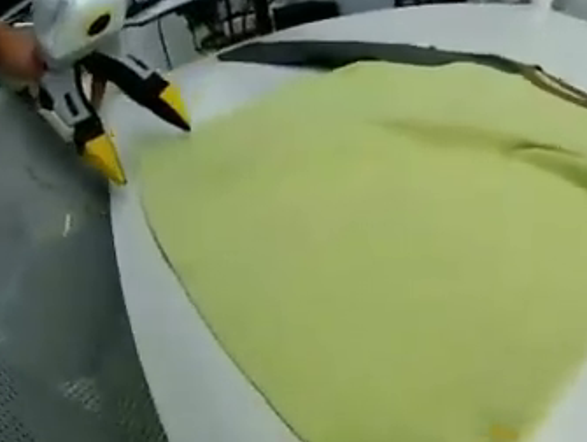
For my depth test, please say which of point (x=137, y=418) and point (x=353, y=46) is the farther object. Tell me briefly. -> The farther one is point (x=353, y=46).
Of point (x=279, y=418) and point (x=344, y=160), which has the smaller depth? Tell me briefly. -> Point (x=279, y=418) is nearer the lens.
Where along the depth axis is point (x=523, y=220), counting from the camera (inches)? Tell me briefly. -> I'd estimate 6.9 in.
